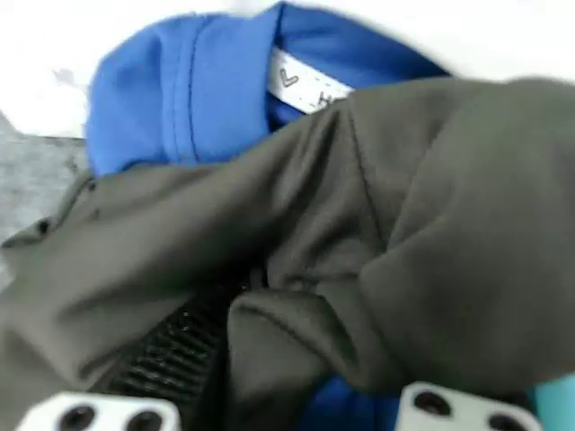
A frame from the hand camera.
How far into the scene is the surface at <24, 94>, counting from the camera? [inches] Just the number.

5.6

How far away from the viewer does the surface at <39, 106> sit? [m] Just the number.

0.143

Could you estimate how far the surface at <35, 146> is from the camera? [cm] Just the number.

14.4

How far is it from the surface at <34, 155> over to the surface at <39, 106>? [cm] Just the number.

1.7

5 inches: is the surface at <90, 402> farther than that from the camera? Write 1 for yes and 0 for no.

0

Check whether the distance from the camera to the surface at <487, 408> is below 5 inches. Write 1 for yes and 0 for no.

1

